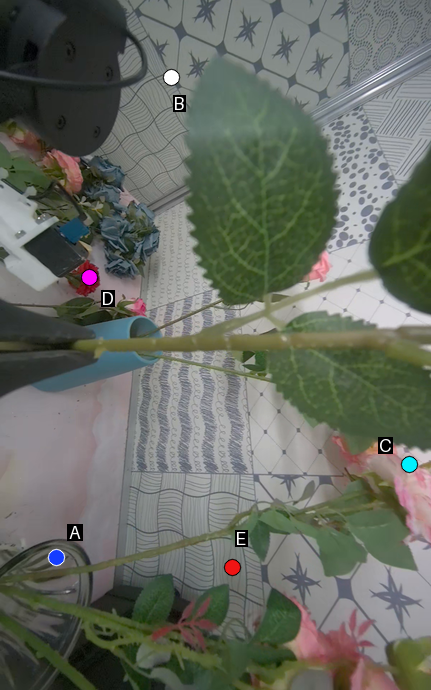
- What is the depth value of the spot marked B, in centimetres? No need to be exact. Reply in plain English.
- I'd say 54cm.
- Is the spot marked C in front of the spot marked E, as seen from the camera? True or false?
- True.
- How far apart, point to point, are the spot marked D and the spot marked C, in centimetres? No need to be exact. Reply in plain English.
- They're about 54cm apart.
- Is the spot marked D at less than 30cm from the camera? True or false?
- False.
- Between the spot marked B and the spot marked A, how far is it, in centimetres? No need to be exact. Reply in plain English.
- Roughly 85cm in a straight line.
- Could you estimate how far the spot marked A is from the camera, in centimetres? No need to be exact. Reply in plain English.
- Close to 21cm.
